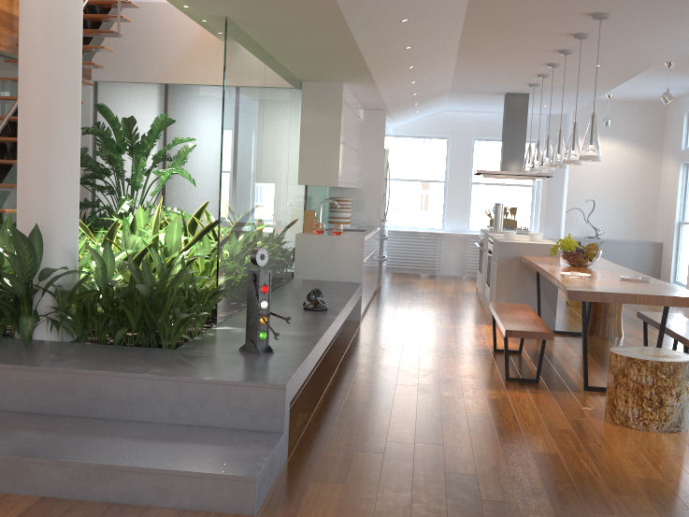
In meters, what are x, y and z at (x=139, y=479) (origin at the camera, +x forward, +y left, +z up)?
(3.19, 0.79, -0.85)

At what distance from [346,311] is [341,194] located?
4.20m

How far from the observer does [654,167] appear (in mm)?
12039

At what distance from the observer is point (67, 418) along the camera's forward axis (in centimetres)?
378

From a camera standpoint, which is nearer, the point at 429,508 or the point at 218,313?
the point at 429,508

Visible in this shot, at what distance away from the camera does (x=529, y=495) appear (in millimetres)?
3527

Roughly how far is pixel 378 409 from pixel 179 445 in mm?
1604

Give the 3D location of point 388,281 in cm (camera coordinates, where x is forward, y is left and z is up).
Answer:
(1166, -62, -33)

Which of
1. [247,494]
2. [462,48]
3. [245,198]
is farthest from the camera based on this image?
[462,48]

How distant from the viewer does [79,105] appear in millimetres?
4552

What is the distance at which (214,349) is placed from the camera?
4.44 metres

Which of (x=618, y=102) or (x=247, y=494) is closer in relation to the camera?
(x=247, y=494)

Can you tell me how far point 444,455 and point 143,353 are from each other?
1.60m

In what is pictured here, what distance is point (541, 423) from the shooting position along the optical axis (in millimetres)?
4659

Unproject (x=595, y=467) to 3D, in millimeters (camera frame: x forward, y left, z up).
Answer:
(3933, -1189, -994)

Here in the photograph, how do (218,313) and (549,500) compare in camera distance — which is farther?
(218,313)

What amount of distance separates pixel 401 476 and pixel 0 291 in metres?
2.43

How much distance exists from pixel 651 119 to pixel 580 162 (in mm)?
6281

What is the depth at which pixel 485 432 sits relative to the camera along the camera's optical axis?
4.43 m

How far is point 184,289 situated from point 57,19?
1653mm

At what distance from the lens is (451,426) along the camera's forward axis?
177 inches

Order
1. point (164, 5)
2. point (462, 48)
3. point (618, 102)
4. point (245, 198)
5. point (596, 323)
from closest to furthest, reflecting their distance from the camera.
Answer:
point (245, 198)
point (462, 48)
point (596, 323)
point (164, 5)
point (618, 102)

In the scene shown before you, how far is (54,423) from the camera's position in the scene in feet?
12.1
